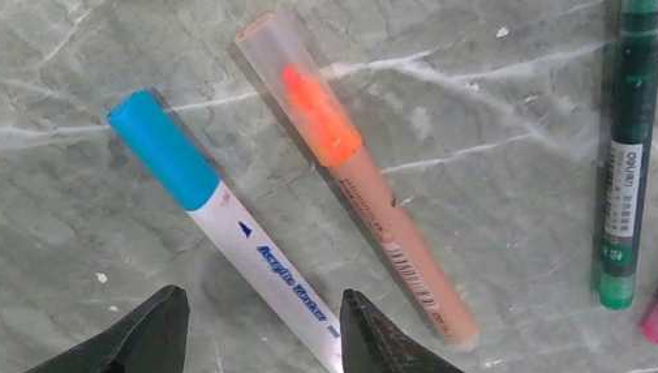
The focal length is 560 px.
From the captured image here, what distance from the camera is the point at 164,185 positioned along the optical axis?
13.7cm

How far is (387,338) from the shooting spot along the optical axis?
0.104m

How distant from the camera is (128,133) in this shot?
130mm

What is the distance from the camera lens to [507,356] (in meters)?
0.196

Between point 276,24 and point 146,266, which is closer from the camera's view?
point 276,24

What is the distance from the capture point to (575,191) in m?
0.171

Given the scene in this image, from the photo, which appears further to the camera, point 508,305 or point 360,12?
point 508,305

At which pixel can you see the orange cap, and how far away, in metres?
(288, 73), 0.131 metres

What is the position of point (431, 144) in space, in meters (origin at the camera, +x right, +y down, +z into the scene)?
(0.028, -0.011, 0.156)

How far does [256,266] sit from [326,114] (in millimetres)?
47

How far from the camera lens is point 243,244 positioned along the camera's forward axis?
149 millimetres

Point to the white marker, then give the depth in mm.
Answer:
[257, 261], 153 mm

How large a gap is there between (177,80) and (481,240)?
0.327 feet

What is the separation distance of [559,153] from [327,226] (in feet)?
0.225

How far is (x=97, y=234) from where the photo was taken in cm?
15.0

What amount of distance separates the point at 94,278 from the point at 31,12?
72 mm

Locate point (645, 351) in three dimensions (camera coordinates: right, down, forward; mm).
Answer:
(115, 60, 207)

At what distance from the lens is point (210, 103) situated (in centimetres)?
14.0
